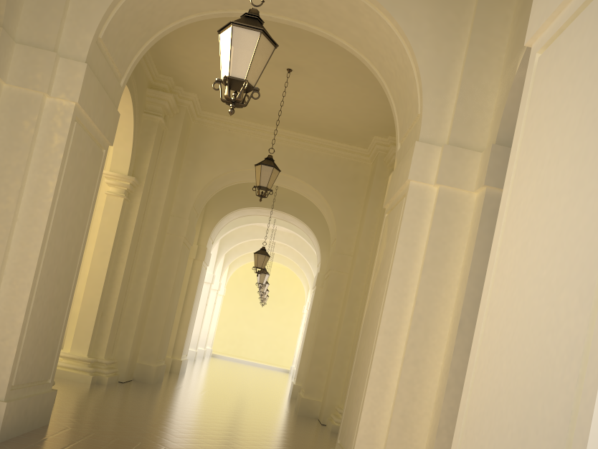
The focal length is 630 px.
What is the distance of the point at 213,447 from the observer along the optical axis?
8.21 metres

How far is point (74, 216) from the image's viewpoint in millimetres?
7342

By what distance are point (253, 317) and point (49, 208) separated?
1386 inches

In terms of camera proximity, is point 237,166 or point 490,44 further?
point 237,166

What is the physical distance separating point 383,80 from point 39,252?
15.4 ft

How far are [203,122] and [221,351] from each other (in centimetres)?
2744

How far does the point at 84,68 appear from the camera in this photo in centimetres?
684

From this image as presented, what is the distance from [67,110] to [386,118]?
26.1ft

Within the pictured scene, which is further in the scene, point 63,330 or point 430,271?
point 63,330

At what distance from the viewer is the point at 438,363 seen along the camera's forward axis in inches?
252

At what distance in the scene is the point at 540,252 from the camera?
9.38 feet

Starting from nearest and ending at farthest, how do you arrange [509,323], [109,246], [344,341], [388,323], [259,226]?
[509,323], [388,323], [109,246], [344,341], [259,226]

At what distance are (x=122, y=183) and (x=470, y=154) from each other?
27.2ft

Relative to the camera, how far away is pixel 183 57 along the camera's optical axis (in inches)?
504

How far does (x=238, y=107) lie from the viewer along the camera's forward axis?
17.5 feet

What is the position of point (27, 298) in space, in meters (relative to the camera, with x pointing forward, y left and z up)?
(6.41, 2.77, -0.76)

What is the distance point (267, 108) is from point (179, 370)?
8.77 metres

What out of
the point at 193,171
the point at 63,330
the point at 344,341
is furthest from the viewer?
the point at 193,171

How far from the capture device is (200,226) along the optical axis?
64.5 feet

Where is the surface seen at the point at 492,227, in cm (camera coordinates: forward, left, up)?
(637, -195, -4)

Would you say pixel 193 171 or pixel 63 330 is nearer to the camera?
pixel 63 330

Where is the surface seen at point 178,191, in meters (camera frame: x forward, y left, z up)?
(15.34, 2.89, 0.76)

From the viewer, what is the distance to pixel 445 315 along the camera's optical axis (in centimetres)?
649
